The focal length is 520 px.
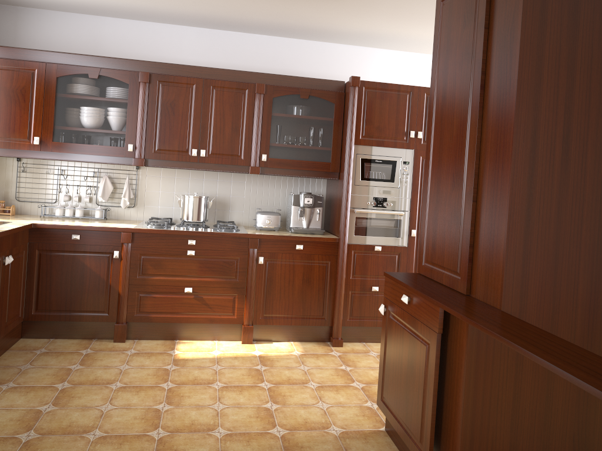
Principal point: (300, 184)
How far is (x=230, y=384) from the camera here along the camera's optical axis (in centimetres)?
306

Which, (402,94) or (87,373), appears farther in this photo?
(402,94)

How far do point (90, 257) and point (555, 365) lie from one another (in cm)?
316

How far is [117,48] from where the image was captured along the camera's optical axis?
422cm

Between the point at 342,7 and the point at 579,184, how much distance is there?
2183 mm

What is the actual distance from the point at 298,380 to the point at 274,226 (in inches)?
50.7

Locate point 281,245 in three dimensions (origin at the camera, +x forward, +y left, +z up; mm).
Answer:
(3890, 143, -459)

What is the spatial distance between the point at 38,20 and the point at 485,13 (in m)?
3.51

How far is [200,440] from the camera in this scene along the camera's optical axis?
2386 millimetres

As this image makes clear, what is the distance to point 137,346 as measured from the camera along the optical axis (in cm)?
360

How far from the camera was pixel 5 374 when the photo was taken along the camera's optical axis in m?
2.97

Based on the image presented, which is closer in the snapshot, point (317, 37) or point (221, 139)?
point (221, 139)

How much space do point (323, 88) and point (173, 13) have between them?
4.24ft

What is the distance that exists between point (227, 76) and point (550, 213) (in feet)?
8.73

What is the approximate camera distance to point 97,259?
12.0ft

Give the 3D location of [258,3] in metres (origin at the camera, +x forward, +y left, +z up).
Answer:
(3.63, 0.30, 1.26)

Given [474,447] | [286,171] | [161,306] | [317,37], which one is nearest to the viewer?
[474,447]

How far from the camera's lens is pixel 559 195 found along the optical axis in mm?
1944

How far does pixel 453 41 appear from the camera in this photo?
2393 millimetres

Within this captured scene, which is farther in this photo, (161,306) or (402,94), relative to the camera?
(402,94)

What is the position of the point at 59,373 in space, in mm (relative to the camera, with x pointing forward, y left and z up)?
(3051, 1417, -1112)

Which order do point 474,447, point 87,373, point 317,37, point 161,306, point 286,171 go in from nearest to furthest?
point 474,447 < point 87,373 < point 161,306 < point 286,171 < point 317,37

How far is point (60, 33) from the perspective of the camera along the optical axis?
414cm
